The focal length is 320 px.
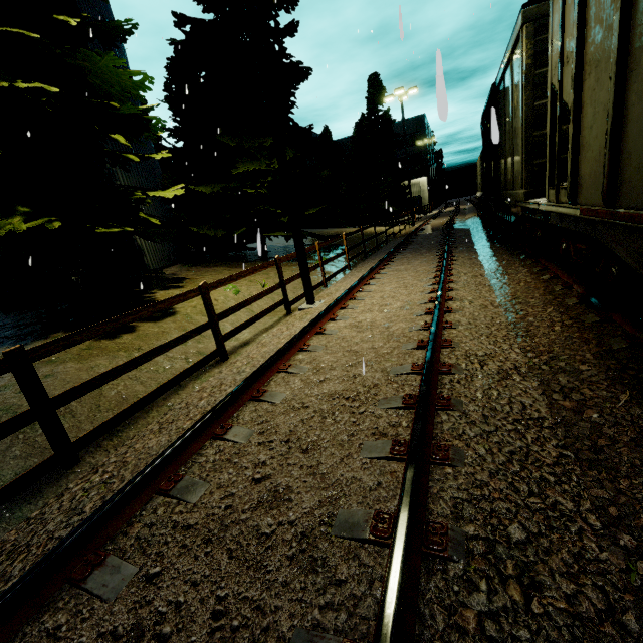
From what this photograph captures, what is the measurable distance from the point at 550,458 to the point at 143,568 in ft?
9.50

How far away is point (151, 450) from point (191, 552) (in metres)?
1.51

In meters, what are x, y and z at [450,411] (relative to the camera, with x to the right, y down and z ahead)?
(1.18, 0.82, 2.95)

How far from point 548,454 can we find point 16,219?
26.5ft

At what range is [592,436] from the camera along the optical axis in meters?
2.48

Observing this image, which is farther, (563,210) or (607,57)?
(563,210)

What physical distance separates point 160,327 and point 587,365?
22.4ft

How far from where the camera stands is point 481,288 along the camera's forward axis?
6.66 metres

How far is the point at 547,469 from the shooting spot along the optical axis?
7.45 ft

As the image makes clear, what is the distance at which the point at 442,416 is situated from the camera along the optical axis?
2.90 metres

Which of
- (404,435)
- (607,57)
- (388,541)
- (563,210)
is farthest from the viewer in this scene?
(563,210)

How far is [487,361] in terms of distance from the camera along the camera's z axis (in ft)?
12.4

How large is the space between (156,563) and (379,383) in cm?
252

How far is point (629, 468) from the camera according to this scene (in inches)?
84.3

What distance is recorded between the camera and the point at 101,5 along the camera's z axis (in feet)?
39.7

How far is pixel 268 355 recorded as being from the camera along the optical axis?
516cm

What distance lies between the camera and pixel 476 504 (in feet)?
6.68

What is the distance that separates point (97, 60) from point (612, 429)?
893 centimetres

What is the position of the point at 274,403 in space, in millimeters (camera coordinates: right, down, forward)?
(-538, 943, 3701)

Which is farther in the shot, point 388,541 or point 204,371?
point 204,371

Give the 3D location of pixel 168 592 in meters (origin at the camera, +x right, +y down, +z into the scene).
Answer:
(-0.90, 1.59, 1.89)

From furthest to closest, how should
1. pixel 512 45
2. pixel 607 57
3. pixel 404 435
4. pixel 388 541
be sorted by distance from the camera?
pixel 512 45 → pixel 607 57 → pixel 404 435 → pixel 388 541

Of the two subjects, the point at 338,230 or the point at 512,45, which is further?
the point at 338,230
